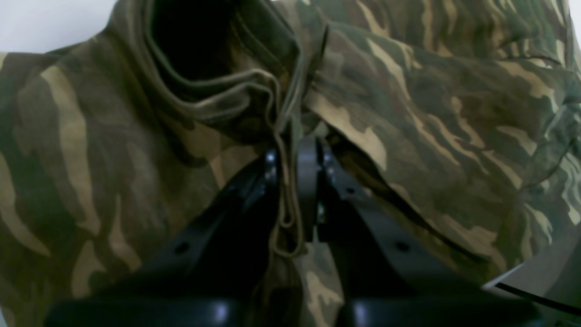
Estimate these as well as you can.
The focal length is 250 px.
Give an estimate of the distance between the t-shirt at (x=430, y=113) and the point at (x=454, y=209).
Close to 0.072 m.
Report the depth value at the t-shirt at (x=430, y=113).
Depth: 0.180 m.
Can you see whether the point at (x=58, y=37) or the point at (x=525, y=173) is farther from the camera?
The point at (x=525, y=173) sits farther back.
